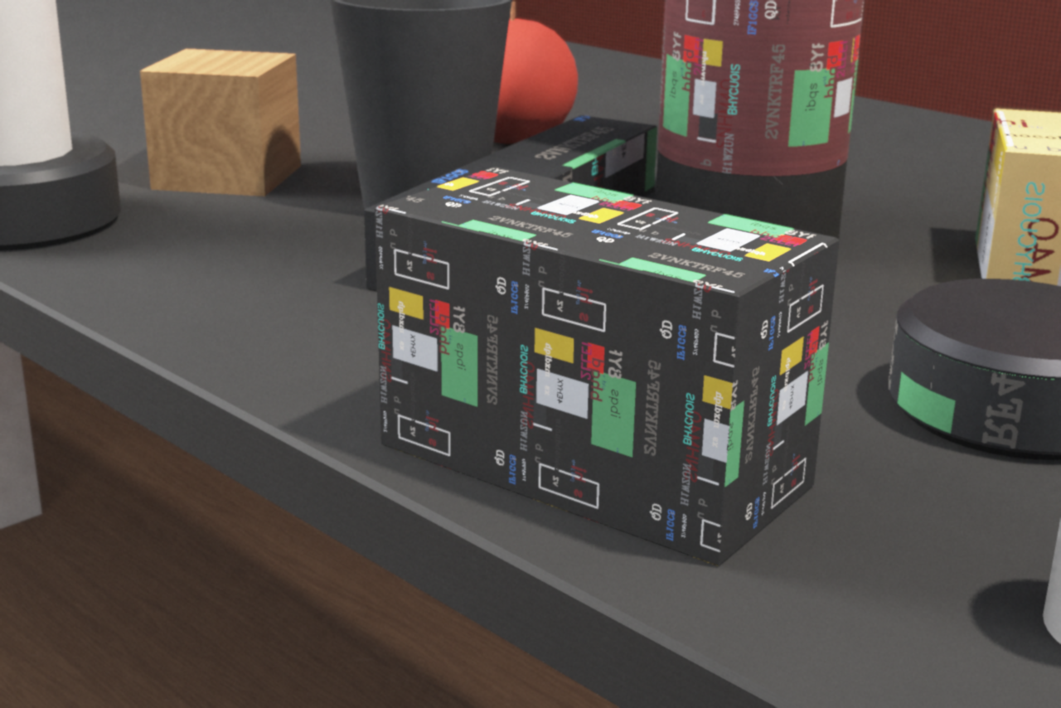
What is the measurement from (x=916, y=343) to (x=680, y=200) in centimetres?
19.7

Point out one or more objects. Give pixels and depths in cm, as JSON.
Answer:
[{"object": "block", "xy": [221, 121], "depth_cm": 70.7}]

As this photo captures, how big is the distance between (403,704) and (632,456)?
57.39 inches

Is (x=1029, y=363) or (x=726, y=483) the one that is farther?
(x=1029, y=363)

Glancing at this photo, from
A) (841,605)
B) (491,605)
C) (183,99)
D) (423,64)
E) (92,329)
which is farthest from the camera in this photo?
(183,99)

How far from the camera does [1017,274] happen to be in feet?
1.942

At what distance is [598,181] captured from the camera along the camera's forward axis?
67.1 centimetres

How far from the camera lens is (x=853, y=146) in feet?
2.739

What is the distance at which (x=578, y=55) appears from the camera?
42.89 inches

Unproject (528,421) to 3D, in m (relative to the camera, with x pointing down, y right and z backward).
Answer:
(0.020, -0.001, -0.415)

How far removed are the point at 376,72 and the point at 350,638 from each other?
1.376m

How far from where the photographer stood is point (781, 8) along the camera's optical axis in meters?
0.591

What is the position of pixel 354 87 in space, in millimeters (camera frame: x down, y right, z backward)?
(-126, -83, -663)

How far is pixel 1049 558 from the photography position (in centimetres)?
39.7

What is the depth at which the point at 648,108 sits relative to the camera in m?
0.921

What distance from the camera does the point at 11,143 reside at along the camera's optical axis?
631 millimetres

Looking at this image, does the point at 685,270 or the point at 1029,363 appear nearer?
the point at 685,270

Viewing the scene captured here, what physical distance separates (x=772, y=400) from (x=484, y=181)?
0.405 ft
